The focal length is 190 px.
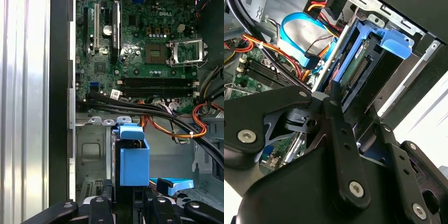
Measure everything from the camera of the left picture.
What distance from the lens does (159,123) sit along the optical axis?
0.376m

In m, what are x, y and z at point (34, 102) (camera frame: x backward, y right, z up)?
(-0.364, -0.151, 0.018)

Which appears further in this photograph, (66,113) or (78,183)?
(78,183)

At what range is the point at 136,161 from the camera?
121 mm

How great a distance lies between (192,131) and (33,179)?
0.304 m

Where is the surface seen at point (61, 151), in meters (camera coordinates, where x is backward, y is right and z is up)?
(-0.194, -0.053, -0.042)

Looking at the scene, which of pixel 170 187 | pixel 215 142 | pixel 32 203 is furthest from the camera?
pixel 32 203

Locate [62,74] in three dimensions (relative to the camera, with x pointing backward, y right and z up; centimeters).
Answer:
(-19.8, -5.3, 4.1)

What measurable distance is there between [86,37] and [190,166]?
13.17 inches

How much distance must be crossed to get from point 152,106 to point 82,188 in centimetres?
19.0

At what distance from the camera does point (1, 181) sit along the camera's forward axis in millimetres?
356

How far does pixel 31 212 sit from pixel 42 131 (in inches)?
6.26

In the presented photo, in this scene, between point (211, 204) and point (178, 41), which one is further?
point (178, 41)

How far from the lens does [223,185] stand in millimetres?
290

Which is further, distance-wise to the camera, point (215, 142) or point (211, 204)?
point (215, 142)

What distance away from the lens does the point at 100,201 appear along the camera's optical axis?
10.4cm

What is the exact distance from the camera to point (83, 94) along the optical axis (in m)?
0.354

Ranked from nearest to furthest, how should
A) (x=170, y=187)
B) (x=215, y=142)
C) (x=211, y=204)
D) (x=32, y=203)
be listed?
(x=170, y=187) < (x=211, y=204) < (x=215, y=142) < (x=32, y=203)

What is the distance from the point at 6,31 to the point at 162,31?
1.023ft

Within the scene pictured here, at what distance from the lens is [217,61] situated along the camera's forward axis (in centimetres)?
33.2

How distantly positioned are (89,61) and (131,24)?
0.113 meters

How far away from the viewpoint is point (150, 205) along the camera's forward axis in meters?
0.105

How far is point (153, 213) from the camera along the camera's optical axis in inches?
3.76
